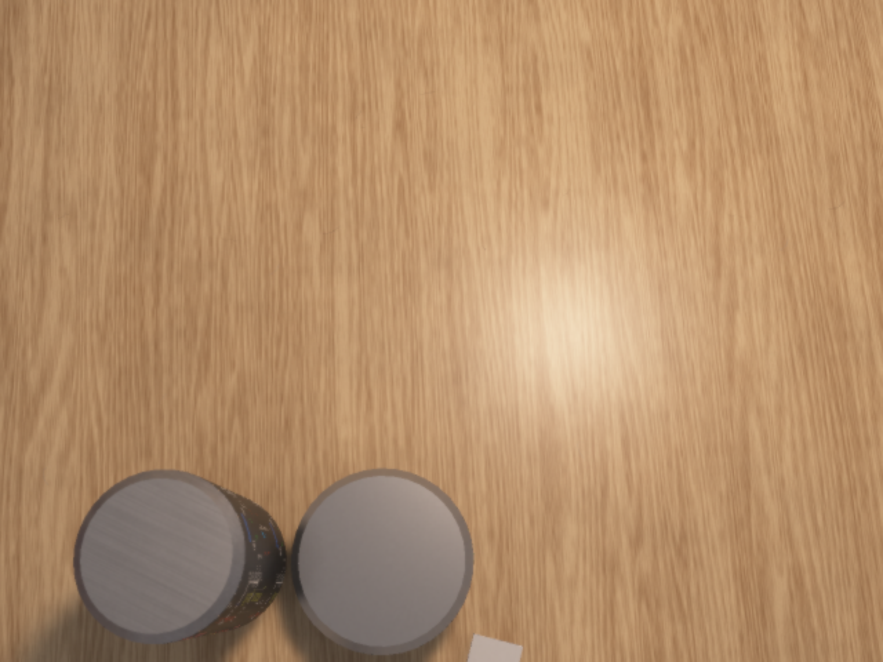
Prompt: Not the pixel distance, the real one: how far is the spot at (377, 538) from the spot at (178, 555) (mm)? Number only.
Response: 112

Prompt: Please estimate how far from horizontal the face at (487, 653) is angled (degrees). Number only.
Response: 0

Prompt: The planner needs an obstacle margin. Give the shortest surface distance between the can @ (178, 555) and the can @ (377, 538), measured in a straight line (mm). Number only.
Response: 6

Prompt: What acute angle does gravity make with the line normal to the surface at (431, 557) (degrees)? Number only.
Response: 0

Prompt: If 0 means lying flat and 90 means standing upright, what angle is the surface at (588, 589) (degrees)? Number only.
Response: 0

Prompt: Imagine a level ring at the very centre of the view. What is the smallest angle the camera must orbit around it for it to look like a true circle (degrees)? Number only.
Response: 14

